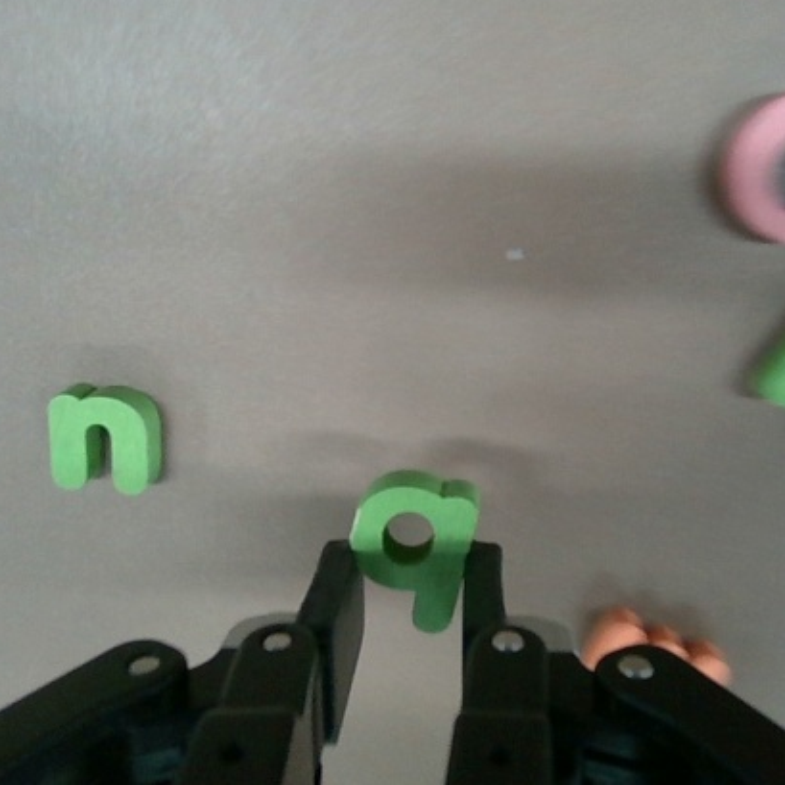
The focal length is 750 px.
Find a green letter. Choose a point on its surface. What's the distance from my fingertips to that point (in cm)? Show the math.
Where the fingertips would meet: at (410, 613), depth ≈ 16.4 cm
Green letter: at (91, 415), depth ≈ 17.1 cm
Ahead = object depth − fingertip depth = 17.1 − 16.4 = 0.7 cm
Right of the fingertips ≈ -7.4 cm
Down from the fingertips ≈ -4.3 cm
Total distance = √(ahead² + right² + down²) = √(0.7² + (-7.4)² + (-4.3)²) = 8.6 cm
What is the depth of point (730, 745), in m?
0.093
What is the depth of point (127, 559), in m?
0.188
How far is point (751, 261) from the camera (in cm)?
16.9
